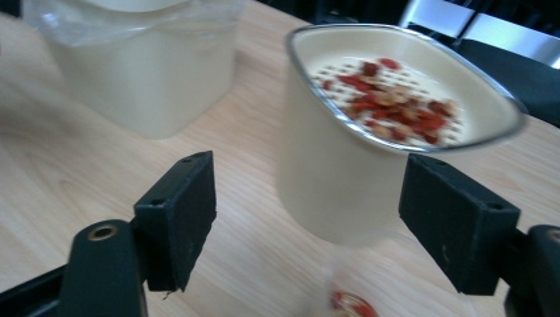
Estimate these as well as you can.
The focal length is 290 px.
From where the picture was taken, the spot at pixel (345, 45) is about 243 millimetres away.
Along the camera's viewing axis, the spot at pixel (155, 254) is 68 millimetres out.
The spot at pixel (48, 65) has a depth from the camera of 346 millimetres.
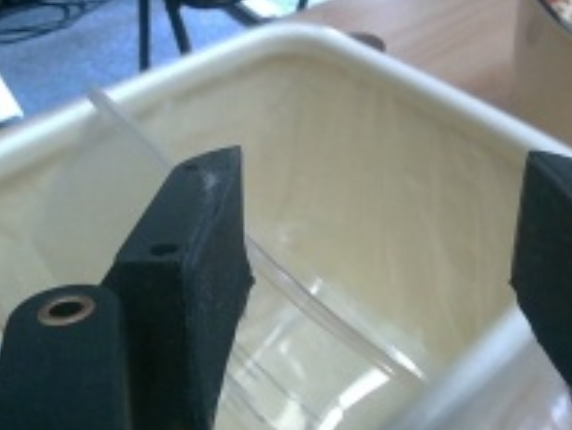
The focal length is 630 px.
From where the picture was taken, the spot at pixel (468, 216) is about 221 millimetres away.
Along the camera's viewing axis, the spot at pixel (169, 108) is 235 millimetres out.
The spot at pixel (24, 68) has a depth from the camera of 1743 millimetres.
